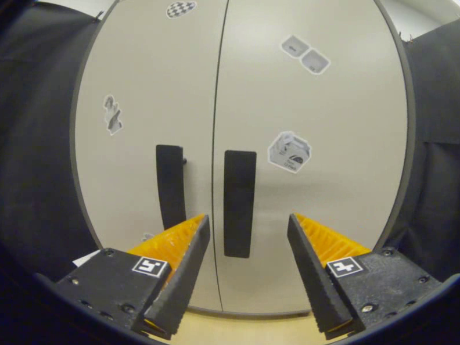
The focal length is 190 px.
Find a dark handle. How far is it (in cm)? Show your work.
Position in the image: (239, 186)
Opposite edges: (223, 203), (253, 205)
Apparent size = √((253 − 223)² + (205 − 203)²) = 30 px
Physical size ≈ 3.1 cm
Distance from the camera = focal length × physical size / apparent size = 190 × 3.1 / 30 = 19.6 cm
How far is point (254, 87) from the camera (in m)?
0.20
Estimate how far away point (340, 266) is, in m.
0.06
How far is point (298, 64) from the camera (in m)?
0.19
